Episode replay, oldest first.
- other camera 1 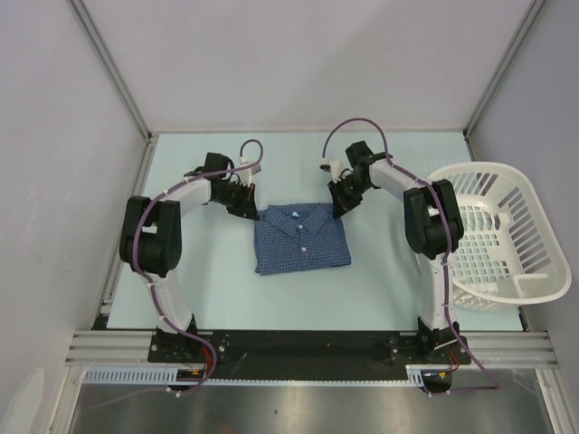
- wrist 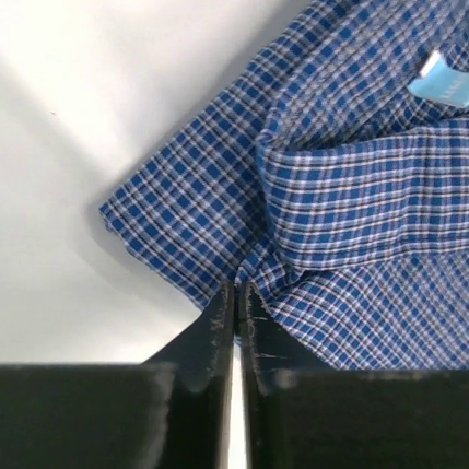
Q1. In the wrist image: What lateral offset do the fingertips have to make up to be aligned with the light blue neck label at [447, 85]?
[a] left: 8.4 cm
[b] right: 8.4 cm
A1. b

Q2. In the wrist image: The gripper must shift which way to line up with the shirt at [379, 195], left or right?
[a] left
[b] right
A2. b

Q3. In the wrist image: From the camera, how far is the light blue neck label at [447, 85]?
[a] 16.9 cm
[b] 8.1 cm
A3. a

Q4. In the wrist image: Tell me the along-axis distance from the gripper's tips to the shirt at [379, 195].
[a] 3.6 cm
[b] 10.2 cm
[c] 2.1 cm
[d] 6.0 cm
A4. a

